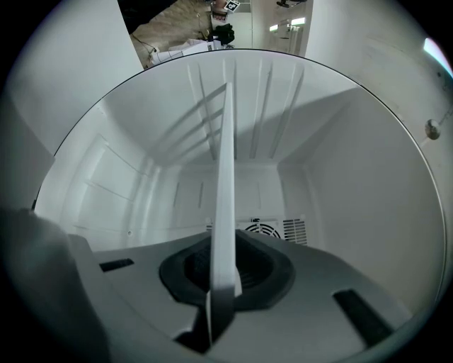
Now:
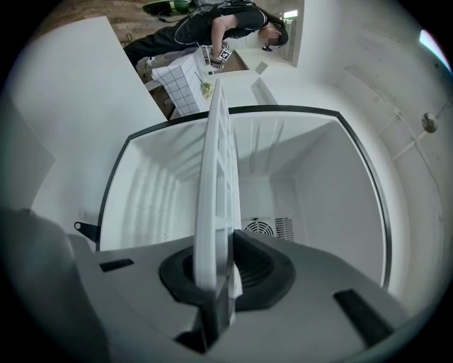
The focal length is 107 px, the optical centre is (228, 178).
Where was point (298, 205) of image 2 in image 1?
[311, 204]
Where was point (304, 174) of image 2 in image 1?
[321, 162]
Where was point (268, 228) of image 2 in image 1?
[274, 233]
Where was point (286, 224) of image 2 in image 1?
[297, 228]
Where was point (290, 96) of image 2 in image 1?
hidden
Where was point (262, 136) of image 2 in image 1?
[272, 92]
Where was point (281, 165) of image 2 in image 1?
[292, 149]
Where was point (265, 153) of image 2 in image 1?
[275, 125]
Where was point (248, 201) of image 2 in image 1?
[247, 196]
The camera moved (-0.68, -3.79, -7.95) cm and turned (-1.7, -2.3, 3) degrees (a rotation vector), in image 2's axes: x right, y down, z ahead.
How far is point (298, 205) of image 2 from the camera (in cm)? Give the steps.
Match in image 1: (311, 204)
Lens distortion: too large to triangulate
Depth ≈ 27.2 cm
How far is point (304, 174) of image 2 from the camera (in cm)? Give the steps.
Match in image 1: (321, 162)
Lens distortion: too large to triangulate
Depth ≈ 24.8 cm
